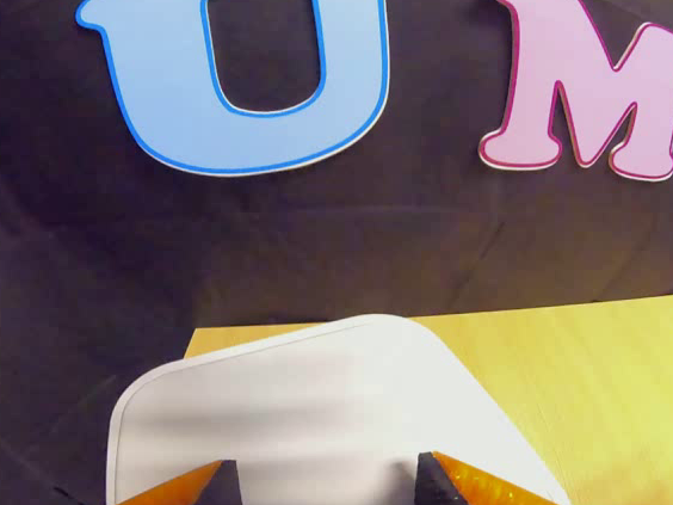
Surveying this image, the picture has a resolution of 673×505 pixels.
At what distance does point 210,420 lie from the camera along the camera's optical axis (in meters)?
0.185

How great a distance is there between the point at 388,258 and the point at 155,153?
0.354 metres

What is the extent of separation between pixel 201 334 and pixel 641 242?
833 mm

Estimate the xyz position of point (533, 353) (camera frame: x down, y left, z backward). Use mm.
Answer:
(188, -348, -582)

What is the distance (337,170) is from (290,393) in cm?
32.8

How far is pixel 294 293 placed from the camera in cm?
58.8

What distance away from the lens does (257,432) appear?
0.583 ft

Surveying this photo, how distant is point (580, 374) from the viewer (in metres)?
0.524

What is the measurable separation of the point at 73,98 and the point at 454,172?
47.6 cm

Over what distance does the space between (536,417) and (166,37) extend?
28.68 inches

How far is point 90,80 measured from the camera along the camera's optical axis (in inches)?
12.81

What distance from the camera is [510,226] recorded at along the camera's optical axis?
0.521 meters

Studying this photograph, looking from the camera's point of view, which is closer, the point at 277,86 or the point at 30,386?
the point at 277,86

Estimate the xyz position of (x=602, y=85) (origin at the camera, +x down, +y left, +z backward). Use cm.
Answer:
(-26.9, -34.5, -36.9)

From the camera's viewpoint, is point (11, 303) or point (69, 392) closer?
point (11, 303)

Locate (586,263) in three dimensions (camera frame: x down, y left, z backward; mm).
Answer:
(4, -438, -570)

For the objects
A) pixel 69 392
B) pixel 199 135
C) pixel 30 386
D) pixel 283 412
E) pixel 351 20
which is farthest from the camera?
pixel 69 392

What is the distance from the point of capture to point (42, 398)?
0.475 meters

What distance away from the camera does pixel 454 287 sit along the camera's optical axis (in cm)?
60.4

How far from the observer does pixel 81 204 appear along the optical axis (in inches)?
17.02

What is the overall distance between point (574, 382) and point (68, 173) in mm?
830

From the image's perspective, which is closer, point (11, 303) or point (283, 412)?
point (283, 412)

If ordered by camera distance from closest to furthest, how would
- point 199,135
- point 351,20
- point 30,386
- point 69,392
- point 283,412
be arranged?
point 283,412
point 351,20
point 199,135
point 30,386
point 69,392
